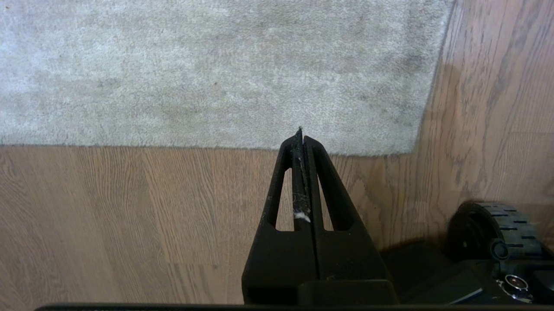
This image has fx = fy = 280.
* **Euclidean the surface at [324, 88]–the surface at [32, 255]:** 73.7 centimeters
* **range the surface at [20, 203] to the surface at [159, 239]:** 29.4 centimeters
* **viewer distance to the surface at [32, 255]:** 63.1 centimeters
* **more distant: the surface at [400, 115] or the surface at [159, 239]:** The surface at [159, 239]
* **viewer distance to the surface at [324, 88]:** 43.3 centimeters
* **camera-to-surface at [53, 263] distance:** 63.7 centimeters
* **the surface at [51, 115] distance from viewpoint:** 48.0 centimeters
* **3D dist the surface at [53, 263] to the surface at [51, 115]:** 37.6 centimeters
